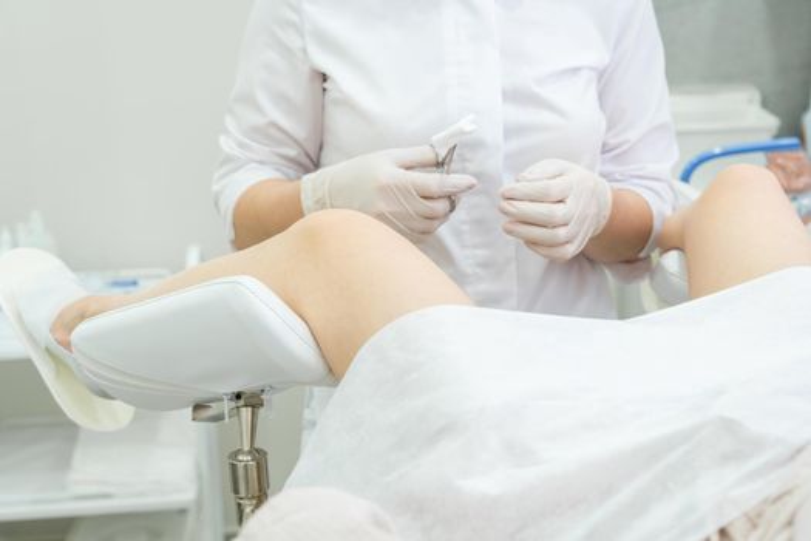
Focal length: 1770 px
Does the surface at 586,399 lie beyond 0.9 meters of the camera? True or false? true
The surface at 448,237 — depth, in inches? 80.8 inches
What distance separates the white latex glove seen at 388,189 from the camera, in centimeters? 190.4 centimeters
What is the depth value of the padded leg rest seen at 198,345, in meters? 1.695 meters
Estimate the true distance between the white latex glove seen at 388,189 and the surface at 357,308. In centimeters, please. 28.5 centimeters
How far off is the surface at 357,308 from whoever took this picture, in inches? 64.9 inches
